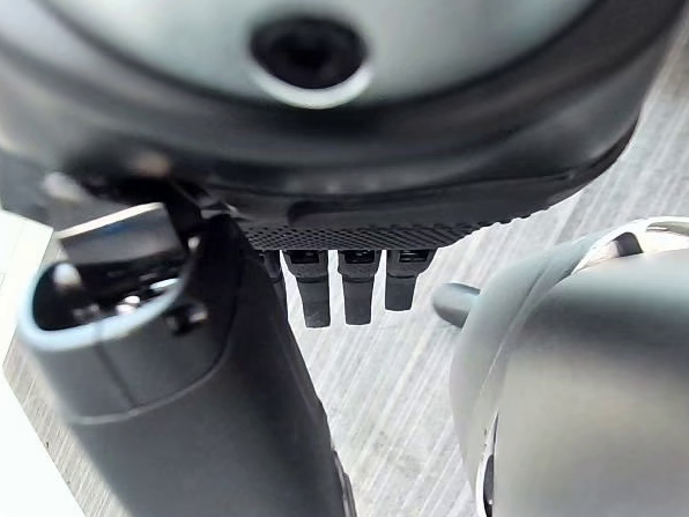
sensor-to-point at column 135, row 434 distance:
5.1 cm.
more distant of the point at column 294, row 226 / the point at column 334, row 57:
The point at column 294, row 226.
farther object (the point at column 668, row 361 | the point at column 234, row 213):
The point at column 668, row 361.
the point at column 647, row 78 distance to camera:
5.6 cm.
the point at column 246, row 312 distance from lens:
6.0 cm.
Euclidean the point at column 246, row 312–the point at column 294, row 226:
2.7 cm.
